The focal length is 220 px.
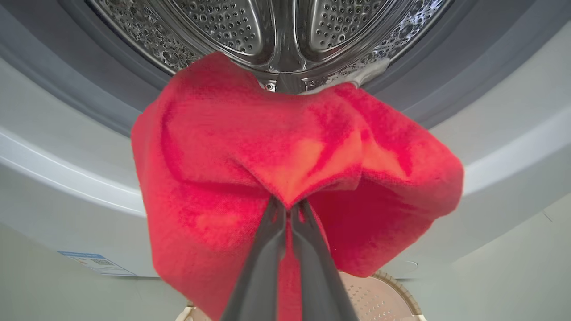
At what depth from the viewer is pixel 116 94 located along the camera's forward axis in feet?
0.458

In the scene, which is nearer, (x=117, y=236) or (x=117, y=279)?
(x=117, y=236)

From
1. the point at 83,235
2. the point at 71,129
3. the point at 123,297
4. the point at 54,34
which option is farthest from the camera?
the point at 123,297

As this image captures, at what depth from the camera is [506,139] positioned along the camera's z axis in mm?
156

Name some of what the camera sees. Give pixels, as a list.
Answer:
- red garment (250, 147)

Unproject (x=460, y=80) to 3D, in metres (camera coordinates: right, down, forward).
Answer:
(0.104, -0.054, 0.126)

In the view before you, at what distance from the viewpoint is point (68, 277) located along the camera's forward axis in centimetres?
35.6

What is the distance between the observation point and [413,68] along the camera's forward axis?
145mm

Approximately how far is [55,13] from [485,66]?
0.826ft

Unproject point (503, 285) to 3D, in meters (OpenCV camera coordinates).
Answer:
(0.433, 0.227, 0.411)

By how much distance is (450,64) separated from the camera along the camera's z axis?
0.416 feet

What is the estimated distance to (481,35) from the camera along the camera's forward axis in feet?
0.375

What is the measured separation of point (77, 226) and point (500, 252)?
73.7cm

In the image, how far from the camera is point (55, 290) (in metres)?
0.341

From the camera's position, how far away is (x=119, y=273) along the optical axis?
0.345 metres

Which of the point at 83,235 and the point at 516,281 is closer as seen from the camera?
the point at 83,235

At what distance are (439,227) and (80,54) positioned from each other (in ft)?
1.106

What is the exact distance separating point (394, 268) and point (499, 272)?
0.968ft
